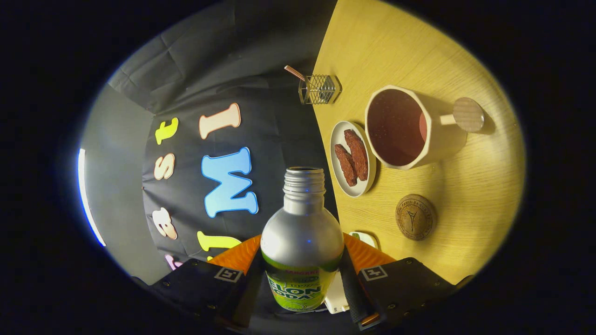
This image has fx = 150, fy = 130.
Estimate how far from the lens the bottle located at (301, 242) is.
Approximately 87 mm.
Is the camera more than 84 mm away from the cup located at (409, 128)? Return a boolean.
True
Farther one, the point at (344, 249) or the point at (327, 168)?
The point at (327, 168).
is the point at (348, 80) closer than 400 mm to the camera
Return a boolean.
True
